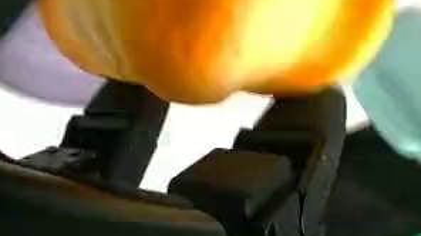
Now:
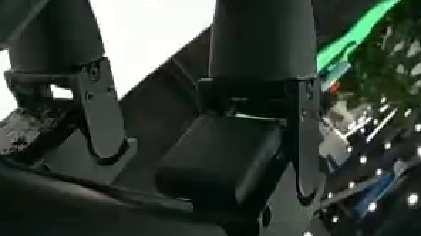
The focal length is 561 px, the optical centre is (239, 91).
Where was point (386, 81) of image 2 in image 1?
out of view
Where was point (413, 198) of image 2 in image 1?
out of view
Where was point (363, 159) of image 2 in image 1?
out of view
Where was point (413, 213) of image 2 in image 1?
out of view
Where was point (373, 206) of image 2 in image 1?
out of view
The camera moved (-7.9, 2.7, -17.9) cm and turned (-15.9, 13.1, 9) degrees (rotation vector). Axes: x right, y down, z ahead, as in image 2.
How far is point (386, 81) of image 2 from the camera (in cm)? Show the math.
In image 1: out of view, so can't triangulate
Depth ≈ 421.4 cm
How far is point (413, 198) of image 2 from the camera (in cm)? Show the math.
In image 1: out of view, so can't triangulate
Depth ≈ 468.3 cm
